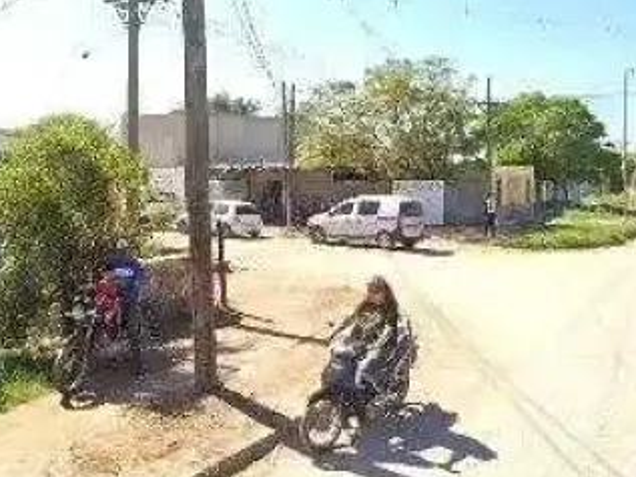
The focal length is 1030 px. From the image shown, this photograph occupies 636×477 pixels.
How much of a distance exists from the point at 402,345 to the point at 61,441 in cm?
326

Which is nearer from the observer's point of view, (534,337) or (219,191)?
(534,337)

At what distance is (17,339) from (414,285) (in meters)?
11.4

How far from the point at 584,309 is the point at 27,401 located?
10.6m

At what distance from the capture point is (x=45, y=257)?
12.1m

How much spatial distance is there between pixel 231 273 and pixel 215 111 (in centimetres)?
4576

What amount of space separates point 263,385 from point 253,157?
1984 inches

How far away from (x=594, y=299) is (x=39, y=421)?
12342mm

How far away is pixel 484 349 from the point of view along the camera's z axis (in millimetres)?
13821

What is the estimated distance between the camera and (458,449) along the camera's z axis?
8.83 meters

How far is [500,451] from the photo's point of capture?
8.74 meters

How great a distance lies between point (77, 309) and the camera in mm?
10811

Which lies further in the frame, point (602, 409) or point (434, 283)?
point (434, 283)

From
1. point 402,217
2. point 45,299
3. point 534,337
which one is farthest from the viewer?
point 402,217

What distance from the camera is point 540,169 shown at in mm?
55750

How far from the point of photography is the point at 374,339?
31.5 ft

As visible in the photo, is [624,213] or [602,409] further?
[624,213]

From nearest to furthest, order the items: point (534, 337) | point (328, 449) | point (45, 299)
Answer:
1. point (328, 449)
2. point (45, 299)
3. point (534, 337)

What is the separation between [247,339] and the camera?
14.1 meters

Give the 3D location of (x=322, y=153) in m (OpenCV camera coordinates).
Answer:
(0.19, -3.80, 45.52)

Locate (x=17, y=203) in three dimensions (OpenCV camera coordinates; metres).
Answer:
(-3.43, -0.41, 11.95)

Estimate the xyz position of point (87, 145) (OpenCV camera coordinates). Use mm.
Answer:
(-2723, -1112, 12287)

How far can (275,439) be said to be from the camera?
9.14 meters
